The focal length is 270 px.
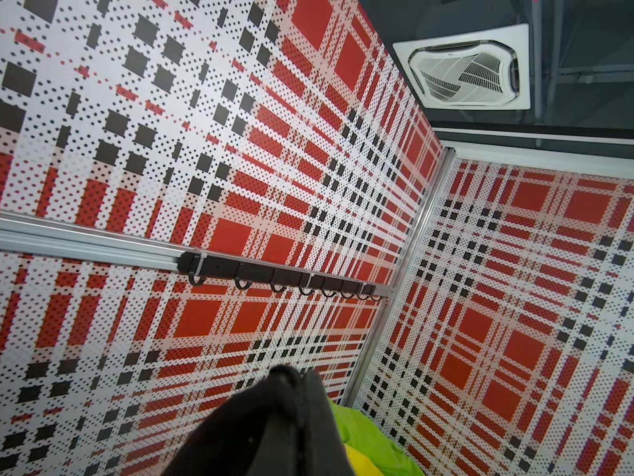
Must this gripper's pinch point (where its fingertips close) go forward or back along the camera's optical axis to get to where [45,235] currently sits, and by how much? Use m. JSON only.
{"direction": "forward", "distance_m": 0.164}

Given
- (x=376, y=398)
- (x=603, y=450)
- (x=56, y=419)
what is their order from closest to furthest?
(x=56, y=419)
(x=603, y=450)
(x=376, y=398)

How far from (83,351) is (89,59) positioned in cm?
34.7

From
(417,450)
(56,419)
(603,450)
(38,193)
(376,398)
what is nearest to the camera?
(38,193)

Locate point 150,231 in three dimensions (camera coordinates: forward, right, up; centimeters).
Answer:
(35.6, -23.3, 0.9)

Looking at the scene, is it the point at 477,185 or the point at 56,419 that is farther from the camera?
the point at 477,185

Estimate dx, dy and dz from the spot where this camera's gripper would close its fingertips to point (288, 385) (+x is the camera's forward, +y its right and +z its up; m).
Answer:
(-0.014, -0.001, 0.008)

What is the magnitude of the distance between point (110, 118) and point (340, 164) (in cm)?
41.6

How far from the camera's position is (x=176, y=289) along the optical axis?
418 millimetres

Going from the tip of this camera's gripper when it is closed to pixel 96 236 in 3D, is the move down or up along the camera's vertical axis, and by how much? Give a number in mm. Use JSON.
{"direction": "up", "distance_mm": 52}

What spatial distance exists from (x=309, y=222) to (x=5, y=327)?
469mm

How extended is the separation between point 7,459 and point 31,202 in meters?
0.34

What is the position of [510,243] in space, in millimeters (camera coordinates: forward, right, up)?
(805, 551, -15)

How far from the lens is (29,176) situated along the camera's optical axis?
257 mm

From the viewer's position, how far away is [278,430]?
67 mm

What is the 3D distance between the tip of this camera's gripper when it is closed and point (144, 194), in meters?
0.34

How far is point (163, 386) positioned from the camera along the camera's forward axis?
18.46 inches

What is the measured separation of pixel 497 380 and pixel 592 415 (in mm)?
177

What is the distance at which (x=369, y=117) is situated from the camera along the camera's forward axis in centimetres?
60.5

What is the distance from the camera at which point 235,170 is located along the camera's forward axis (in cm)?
41.7

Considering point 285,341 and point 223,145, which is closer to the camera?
point 223,145

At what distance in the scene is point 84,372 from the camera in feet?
1.19

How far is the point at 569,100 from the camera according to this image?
101.38 inches

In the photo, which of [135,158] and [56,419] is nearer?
[135,158]

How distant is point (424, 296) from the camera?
920mm

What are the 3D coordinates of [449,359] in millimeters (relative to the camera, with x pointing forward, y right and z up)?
(843, 397, -343)

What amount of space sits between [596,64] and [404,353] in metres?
2.86
